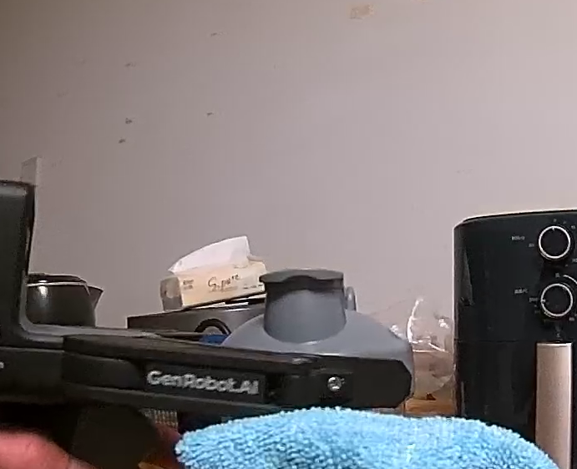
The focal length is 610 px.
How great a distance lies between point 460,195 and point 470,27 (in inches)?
13.43

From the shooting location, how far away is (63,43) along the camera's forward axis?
5.764ft

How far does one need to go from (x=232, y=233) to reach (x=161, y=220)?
0.699 ft

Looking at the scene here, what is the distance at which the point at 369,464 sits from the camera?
0.378ft

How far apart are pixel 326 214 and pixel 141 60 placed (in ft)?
2.330

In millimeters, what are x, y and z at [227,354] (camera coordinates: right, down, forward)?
(-19, 37, 192)

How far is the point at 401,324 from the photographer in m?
0.970

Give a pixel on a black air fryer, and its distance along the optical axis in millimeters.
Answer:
(570, 346), 518 millimeters

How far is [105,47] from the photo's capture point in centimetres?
165.1

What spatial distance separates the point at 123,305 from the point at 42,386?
1352 millimetres

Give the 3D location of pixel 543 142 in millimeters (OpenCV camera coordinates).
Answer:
(442, -178, 1037)

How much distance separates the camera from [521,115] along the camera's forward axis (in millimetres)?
1060

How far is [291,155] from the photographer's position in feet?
4.252

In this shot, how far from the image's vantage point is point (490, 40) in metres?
1.104

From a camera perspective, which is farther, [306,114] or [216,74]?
[216,74]

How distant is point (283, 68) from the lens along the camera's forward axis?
4.370 ft

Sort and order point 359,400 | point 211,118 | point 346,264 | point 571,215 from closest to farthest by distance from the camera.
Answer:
point 359,400 < point 571,215 < point 346,264 < point 211,118

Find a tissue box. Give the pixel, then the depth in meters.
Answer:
[215,284], 0.763 meters

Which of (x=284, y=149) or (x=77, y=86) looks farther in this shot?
(x=77, y=86)
